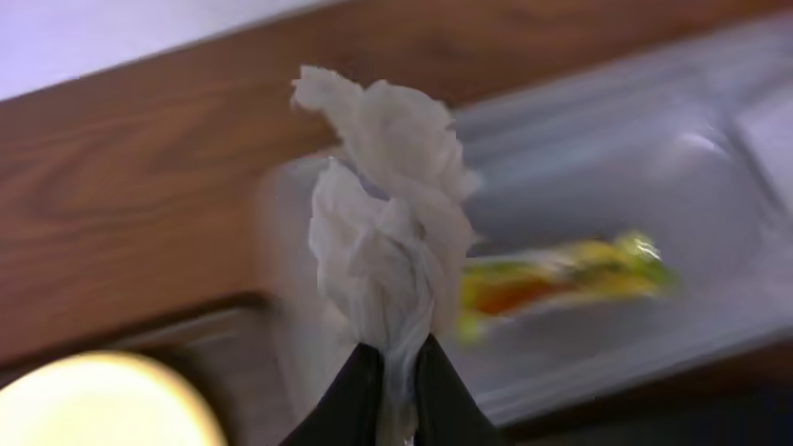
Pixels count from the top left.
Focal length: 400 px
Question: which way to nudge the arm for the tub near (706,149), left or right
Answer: right

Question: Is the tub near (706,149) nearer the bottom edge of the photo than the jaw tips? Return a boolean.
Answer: false

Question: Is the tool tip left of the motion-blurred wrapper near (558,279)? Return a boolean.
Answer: true

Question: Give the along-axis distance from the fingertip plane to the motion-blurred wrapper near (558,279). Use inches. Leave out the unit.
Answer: 5.6

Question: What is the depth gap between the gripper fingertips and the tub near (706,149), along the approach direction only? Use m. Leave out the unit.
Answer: 0.216

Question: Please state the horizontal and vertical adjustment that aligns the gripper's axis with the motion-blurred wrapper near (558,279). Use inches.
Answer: right by 4.0 and down by 2.6

